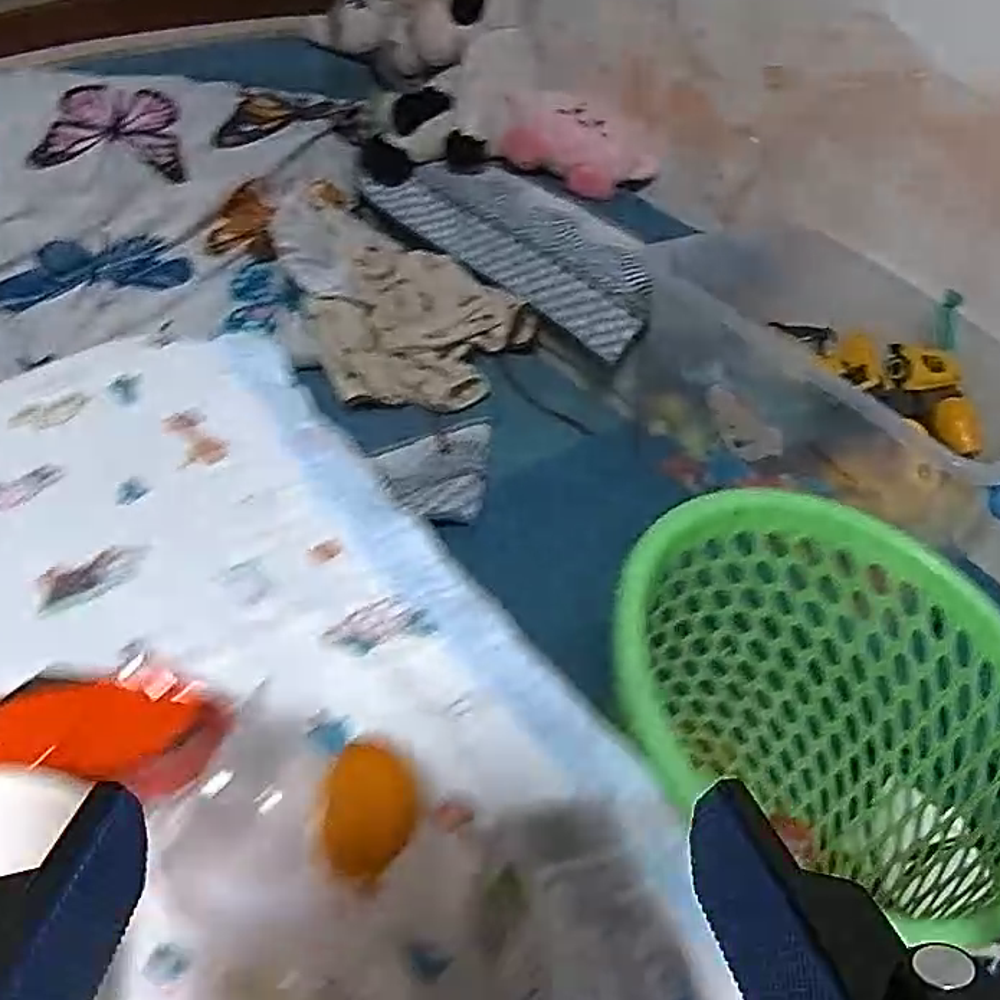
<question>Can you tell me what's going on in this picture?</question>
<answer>A gripper's two dark blue fingers reach over a patterned white sheet on a blue surface, with small clothes, soft toys, a clear plastic bin of toys and a green basket around it.</answer>
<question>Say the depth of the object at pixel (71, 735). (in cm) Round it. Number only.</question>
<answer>26</answer>
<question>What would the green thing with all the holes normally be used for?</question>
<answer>Holding or carrying things</answer>
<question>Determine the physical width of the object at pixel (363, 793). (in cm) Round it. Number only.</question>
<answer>3</answer>
